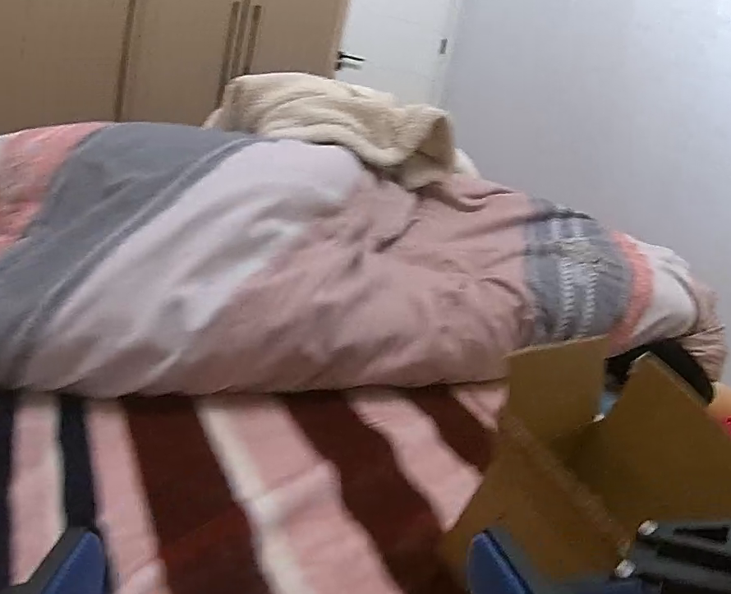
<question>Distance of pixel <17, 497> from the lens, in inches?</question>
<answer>Pixel <17, 497> lies at roughly 11.5 inches from the camera.</answer>
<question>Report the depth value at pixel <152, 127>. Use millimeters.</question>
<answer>From where the picture was taken, pixel <152, 127> is about 612 millimeters away.</answer>
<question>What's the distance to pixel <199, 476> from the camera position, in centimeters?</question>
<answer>Pixel <199, 476> is at a depth of 36.7 centimeters.</answer>
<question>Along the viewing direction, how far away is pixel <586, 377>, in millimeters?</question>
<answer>The distance from the camera to pixel <586, 377> is 358 millimeters.</answer>
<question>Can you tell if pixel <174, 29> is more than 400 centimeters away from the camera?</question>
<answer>no</answer>
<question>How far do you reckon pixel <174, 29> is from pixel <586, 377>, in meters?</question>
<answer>As the crow flies, pixel <174, 29> to pixel <586, 377> is 1.950 meters.</answer>
